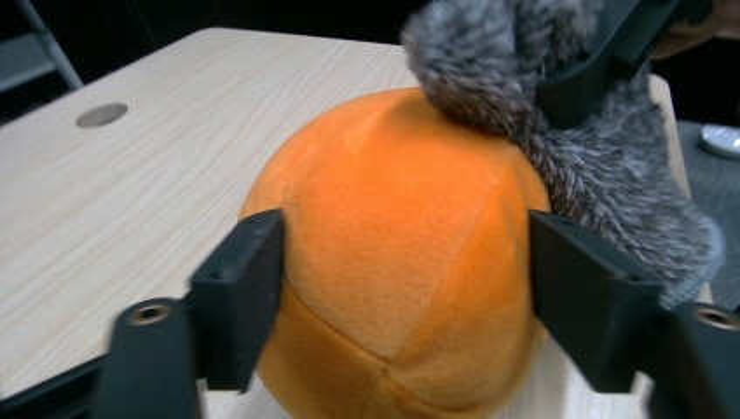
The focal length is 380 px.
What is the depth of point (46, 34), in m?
1.543
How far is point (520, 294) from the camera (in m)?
0.086
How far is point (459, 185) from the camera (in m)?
0.085
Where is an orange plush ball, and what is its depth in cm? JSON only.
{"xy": [404, 339], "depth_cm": 7.7}
